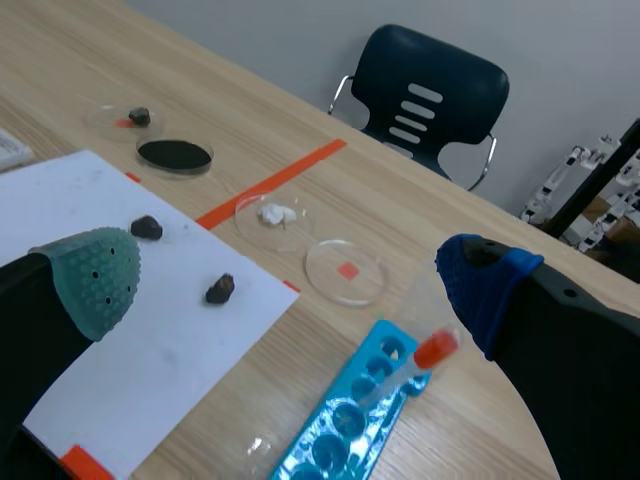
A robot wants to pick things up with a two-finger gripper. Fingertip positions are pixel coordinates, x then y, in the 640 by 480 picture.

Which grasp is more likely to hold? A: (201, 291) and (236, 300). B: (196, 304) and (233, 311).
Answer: A

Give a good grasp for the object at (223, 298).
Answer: [[195, 289], [243, 296]]

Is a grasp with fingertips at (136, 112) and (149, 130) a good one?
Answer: Yes

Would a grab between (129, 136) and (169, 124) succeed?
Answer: No

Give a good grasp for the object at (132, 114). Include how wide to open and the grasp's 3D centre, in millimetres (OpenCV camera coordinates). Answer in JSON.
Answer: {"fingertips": [[112, 121], [165, 121]], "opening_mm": 63, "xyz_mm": [-240, -149, 498]}

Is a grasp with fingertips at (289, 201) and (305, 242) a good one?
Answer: No

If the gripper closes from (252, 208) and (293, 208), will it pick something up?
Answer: No

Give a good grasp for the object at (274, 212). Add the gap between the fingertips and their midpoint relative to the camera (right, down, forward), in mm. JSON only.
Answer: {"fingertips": [[256, 218], [297, 215]], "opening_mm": 50, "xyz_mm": [-55, -24, 444]}

